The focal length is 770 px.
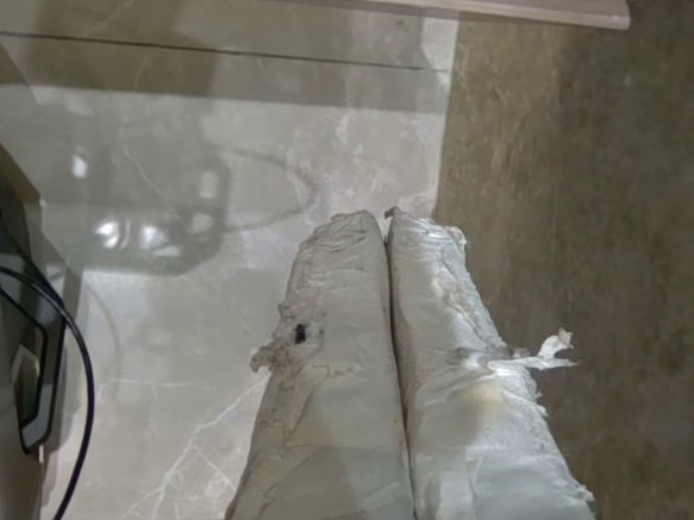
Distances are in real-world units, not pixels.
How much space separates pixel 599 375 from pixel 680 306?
113 mm

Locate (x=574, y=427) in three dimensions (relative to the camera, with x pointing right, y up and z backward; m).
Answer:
(0.186, -0.138, -0.633)

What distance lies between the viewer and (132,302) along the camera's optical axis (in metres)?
0.868

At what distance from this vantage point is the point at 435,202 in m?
0.923

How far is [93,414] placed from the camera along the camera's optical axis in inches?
34.09

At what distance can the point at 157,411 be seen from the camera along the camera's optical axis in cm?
91.2

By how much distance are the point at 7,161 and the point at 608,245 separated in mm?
598

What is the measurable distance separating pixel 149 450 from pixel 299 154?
405mm

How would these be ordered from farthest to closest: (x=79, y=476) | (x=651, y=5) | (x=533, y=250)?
(x=79, y=476), (x=533, y=250), (x=651, y=5)

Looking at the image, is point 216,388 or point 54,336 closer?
point 54,336

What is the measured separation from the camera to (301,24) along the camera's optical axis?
2.696ft

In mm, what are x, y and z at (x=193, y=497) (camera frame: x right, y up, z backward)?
(-196, -302, -956)

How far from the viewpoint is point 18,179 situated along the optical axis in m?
0.798

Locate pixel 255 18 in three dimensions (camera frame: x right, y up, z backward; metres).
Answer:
(-0.098, 0.255, -0.808)

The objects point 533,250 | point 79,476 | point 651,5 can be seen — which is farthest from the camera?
point 79,476

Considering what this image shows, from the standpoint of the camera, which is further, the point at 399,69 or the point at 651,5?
the point at 399,69

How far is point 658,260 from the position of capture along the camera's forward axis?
52.6cm

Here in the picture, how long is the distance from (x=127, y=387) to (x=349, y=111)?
0.413 meters

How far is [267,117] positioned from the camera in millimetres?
840

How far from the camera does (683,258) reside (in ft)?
1.645

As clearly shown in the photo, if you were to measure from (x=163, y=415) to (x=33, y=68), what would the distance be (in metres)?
0.422

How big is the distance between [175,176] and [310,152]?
152 mm

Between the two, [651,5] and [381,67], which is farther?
[381,67]
